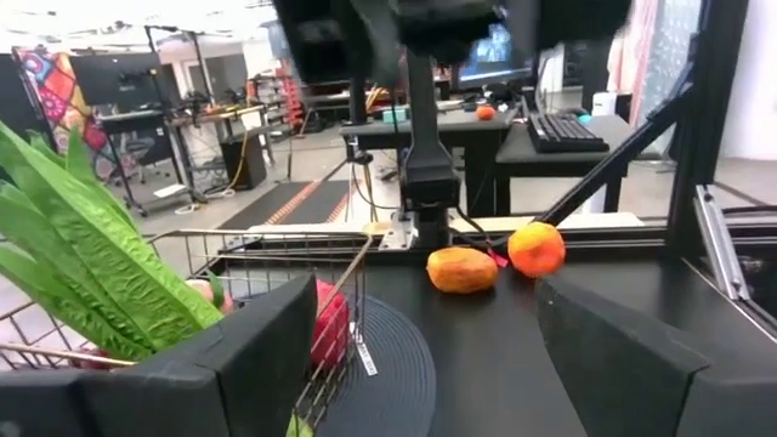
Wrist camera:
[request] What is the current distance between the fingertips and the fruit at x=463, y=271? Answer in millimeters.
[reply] 407 mm
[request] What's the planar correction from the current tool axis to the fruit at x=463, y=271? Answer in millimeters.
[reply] right by 80 mm and down by 177 mm
